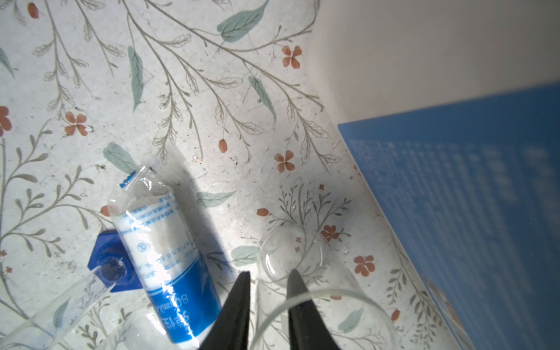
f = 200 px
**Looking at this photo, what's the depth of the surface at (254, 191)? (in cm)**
around 13.4 centimeters

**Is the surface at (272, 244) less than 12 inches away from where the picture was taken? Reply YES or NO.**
YES

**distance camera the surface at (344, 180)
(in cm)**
around 13.6 centimeters

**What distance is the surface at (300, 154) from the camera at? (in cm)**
around 13.2 centimeters

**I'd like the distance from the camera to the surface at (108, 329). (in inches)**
around 5.5 inches

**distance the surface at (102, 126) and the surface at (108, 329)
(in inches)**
around 5.2 inches

